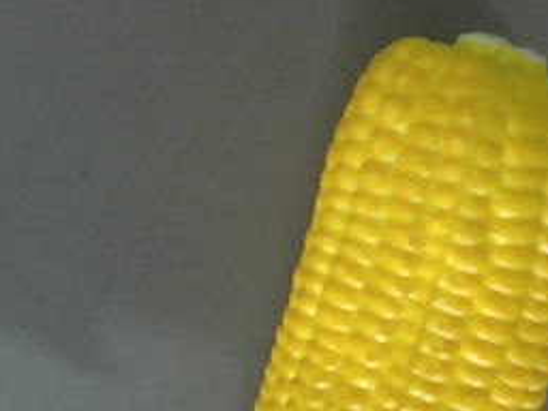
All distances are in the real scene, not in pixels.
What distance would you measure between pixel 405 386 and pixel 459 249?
25 mm

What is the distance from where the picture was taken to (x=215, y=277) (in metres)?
0.204

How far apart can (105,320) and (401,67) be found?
0.264ft

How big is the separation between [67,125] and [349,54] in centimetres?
5.8

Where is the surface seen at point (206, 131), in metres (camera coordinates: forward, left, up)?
(0.199, 0.013, 0.015)

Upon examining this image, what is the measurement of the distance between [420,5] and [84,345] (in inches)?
3.82

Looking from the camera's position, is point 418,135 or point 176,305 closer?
point 418,135

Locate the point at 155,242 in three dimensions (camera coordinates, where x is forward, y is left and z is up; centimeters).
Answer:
(20.1, 2.4, -0.7)

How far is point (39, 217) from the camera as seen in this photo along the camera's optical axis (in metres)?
0.198

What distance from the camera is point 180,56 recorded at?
0.196 m

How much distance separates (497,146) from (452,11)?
0.052 metres

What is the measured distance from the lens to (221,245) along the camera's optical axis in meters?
0.203

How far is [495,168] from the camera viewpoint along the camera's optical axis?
0.521 ft

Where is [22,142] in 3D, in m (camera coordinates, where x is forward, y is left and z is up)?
(0.195, 0.049, 0.012)

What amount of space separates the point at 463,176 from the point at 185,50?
66 mm

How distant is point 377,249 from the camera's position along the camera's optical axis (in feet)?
0.546

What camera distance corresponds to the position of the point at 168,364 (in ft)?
0.675

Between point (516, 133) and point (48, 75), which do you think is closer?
point (516, 133)

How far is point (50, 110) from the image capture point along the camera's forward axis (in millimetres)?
195

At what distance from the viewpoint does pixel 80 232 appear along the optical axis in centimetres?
19.9
